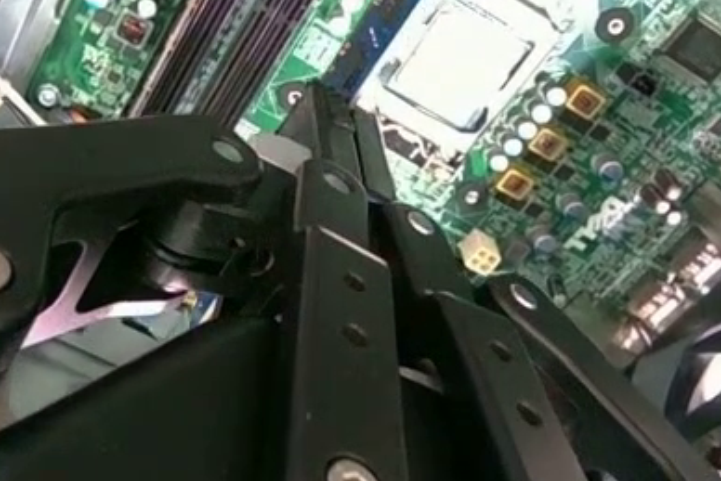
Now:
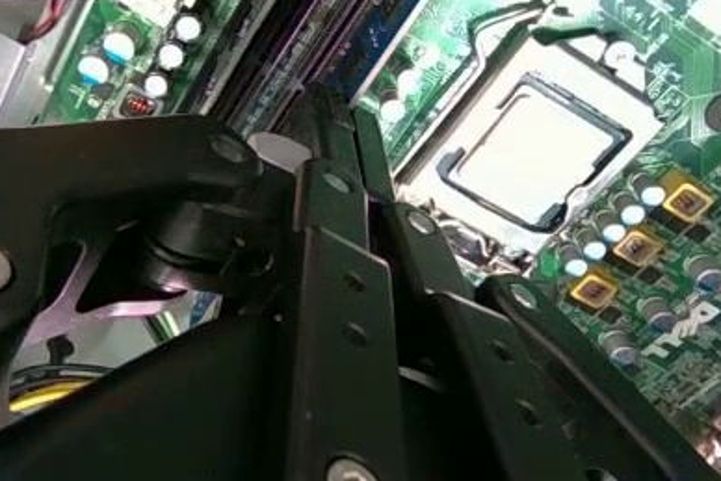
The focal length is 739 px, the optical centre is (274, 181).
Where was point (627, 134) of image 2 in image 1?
[531, 44]
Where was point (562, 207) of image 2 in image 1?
[484, 110]
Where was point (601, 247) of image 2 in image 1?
[518, 144]
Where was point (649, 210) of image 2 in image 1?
[556, 112]
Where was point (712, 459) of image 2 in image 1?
[630, 342]
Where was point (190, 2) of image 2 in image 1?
out of view
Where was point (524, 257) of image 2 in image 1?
[457, 157]
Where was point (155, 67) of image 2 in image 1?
out of view
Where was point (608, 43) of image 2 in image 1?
out of view
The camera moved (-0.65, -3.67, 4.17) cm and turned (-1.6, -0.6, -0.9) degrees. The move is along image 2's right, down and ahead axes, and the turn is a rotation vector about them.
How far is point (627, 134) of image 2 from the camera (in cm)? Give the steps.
Same point in image 1: (531, 44)
Lens distortion: small
Without the rotation = (531, 44) rotated by (1.6, 0.6, 0.9) degrees = (543, 26)
Disparity in y = 26 − 134 = -108 px
Pixels from centre = 26 − 181 = -155 px
Depth = (focal length × move down − pixels from centre × move ahead) ÷ disparity = (739 × (-3.67) − (-155) × 4.17) ÷ (-108) = (-2712.13 − (-646.35)) ÷ (-108) = -2065.78 ÷ (-108) = 19.1 cm
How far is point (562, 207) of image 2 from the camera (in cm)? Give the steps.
Same point in image 1: (484, 110)
Lens distortion: small
Without the rotation = (484, 110) rotated by (1.6, 0.6, 0.9) degrees = (494, 92)
Disparity in y = 92 − 207 = -115 px
Pixels from centre = 92 − 181 = -89 px
Depth = (focal length × move down − pixels from centre × move ahead) ÷ disparity = (739 × (-3.67) − (-89) × 4.17) ÷ (-115) = (-2712.13 − (-371.13)) ÷ (-115) = -2341 ÷ (-115) = 20.4 cm
